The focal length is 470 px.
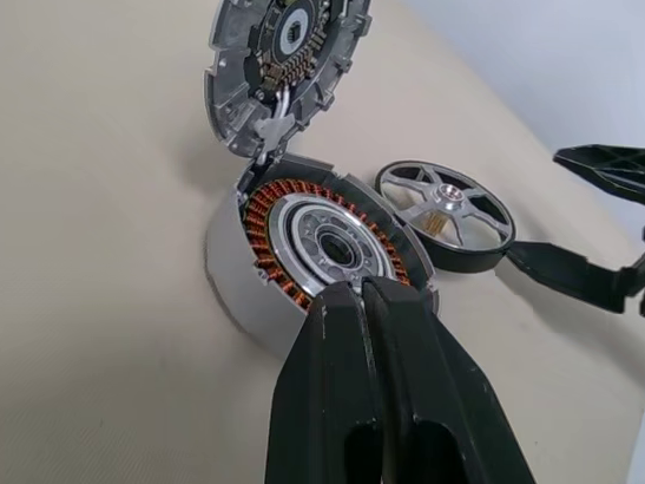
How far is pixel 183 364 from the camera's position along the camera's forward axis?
0.137 metres

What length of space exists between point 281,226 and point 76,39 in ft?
0.413

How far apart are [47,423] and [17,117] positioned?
10.5 centimetres

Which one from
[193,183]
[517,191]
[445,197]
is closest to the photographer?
[193,183]

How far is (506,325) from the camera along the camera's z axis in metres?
0.268

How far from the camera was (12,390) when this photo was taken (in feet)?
0.348

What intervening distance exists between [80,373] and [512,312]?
0.792ft

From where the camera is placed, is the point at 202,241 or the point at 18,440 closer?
the point at 18,440

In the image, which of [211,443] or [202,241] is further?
[202,241]

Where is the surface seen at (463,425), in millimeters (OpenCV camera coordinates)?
(19, 25, 62)

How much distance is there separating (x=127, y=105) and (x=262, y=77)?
0.232 feet

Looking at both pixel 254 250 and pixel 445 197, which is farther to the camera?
pixel 445 197

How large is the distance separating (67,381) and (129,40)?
171mm

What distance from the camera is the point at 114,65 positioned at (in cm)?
20.1

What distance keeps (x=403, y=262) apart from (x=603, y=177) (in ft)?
0.359

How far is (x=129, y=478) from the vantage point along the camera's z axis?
11.0 centimetres

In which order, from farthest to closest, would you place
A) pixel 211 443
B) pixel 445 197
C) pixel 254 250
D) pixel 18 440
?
pixel 445 197, pixel 254 250, pixel 211 443, pixel 18 440

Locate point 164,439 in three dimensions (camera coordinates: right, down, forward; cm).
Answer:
(-4.2, 5.3, 12.1)

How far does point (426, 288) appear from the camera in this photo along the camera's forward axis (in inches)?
7.73

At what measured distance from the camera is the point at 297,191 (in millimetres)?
190

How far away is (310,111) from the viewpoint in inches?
7.53

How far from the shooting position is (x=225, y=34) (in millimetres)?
120

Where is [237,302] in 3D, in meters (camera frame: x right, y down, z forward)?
(-0.028, 0.021, 0.154)
